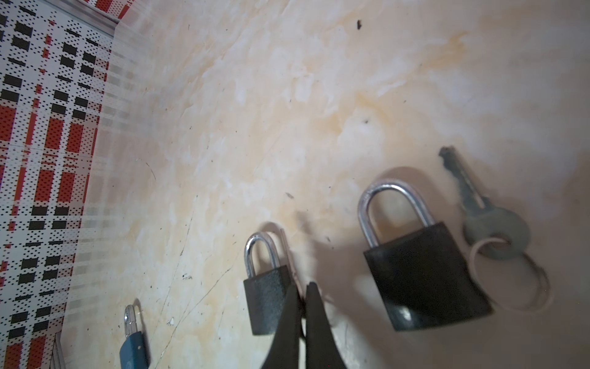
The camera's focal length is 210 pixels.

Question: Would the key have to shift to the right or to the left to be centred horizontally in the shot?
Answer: Left.

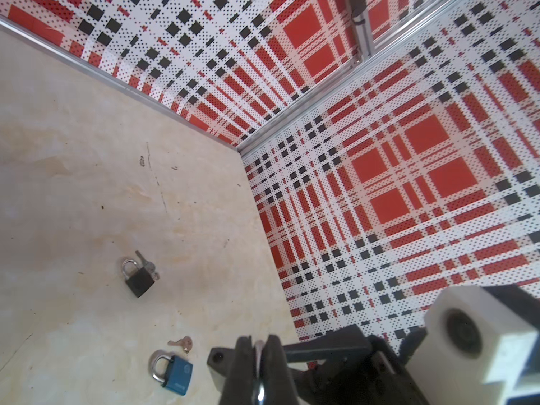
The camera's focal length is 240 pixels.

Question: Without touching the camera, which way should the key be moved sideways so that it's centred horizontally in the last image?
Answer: Right.

